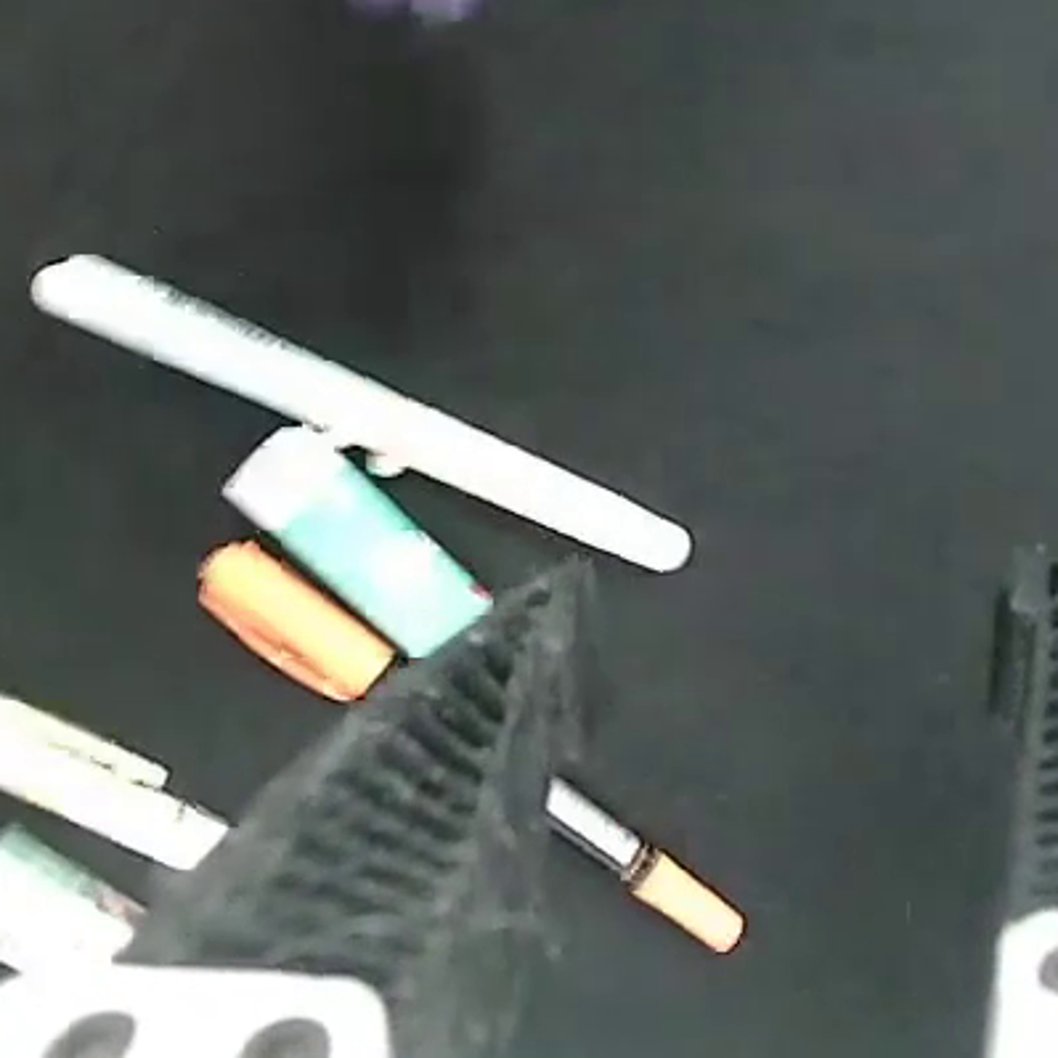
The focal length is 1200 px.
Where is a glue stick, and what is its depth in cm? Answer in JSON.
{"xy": [353, 544], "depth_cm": 25.3}
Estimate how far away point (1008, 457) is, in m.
0.31
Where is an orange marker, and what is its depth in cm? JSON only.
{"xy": [295, 627], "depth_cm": 24.7}
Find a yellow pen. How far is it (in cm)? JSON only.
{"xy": [14, 738], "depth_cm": 23.8}
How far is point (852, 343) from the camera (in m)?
0.30
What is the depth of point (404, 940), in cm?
8.4
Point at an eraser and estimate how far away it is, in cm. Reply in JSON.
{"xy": [33, 900], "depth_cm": 22.9}
